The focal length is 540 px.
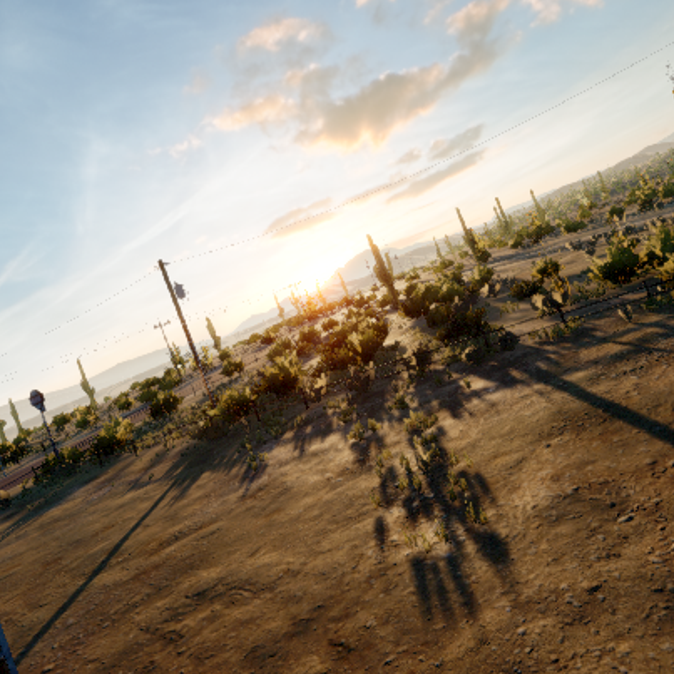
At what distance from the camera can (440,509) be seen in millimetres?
9415

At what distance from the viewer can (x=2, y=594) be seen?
1438cm

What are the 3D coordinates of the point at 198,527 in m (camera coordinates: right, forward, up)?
(-3.32, 13.55, -4.51)

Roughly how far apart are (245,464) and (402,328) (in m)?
20.7

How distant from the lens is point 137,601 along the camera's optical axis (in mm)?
10763

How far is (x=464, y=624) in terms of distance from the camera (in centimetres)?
648

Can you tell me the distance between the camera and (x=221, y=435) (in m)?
23.3

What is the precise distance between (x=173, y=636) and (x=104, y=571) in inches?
201

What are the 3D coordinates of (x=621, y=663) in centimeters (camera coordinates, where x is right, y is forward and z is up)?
(255, 509, -288)

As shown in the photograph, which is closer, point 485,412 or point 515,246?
point 485,412

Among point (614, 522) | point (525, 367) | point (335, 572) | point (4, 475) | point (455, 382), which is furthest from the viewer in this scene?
point (4, 475)

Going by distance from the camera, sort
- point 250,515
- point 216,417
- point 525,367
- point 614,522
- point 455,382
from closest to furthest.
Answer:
1. point 614,522
2. point 250,515
3. point 525,367
4. point 455,382
5. point 216,417

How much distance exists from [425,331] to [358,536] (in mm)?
22309

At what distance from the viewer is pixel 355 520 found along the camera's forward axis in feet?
34.1

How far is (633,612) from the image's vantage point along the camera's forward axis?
18.3 feet

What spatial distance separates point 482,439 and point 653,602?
20.6 feet

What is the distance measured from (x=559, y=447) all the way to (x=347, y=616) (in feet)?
15.9

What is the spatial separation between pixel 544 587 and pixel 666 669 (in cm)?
168

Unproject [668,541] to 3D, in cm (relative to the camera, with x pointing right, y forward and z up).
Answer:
(379, 634, -230)

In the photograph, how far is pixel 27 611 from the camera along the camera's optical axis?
12520 mm

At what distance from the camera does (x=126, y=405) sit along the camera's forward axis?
187 feet

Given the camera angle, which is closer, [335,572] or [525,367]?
[335,572]

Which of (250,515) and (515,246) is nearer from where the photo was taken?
(250,515)
